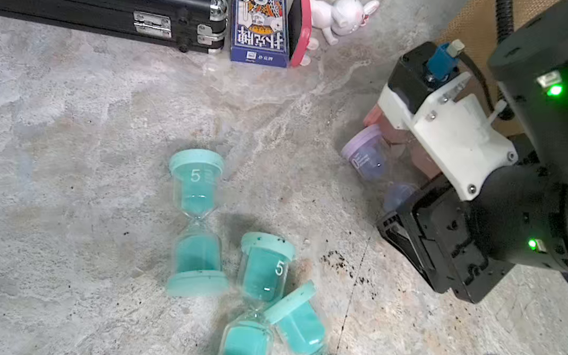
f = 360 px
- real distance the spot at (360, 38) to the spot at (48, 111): 13.1in.
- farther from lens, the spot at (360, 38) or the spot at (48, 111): The spot at (360, 38).
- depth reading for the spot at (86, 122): 12.3in.
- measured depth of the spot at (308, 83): 15.0in.
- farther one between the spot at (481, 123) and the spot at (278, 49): The spot at (278, 49).
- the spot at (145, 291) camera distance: 10.9in.
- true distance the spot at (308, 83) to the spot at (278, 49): 1.8in.
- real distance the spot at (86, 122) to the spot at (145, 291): 5.7in.
